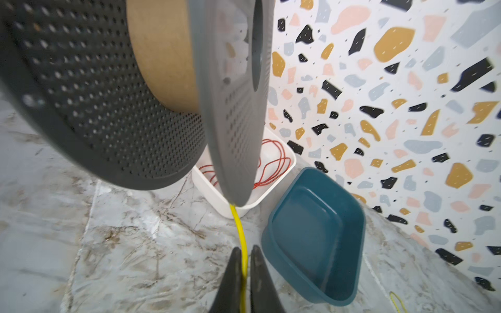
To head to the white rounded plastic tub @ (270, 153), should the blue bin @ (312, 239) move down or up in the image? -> up
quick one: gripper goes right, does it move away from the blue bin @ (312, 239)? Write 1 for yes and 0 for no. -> 0
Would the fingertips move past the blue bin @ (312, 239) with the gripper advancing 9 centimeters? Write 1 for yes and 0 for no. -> 0
